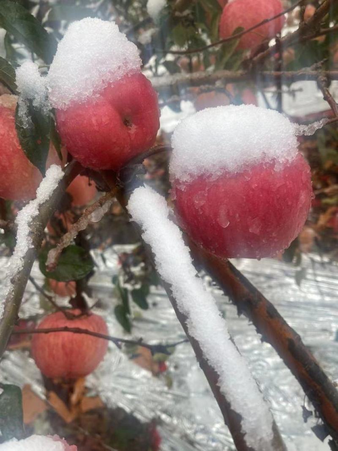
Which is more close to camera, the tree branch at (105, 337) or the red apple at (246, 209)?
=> red apple
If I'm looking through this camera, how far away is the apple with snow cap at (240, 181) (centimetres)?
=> 39.8
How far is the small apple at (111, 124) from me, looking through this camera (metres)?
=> 0.404
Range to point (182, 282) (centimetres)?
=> 34.9
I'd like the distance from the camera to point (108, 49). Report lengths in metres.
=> 0.407
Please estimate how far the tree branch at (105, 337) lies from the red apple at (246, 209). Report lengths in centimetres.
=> 24.6
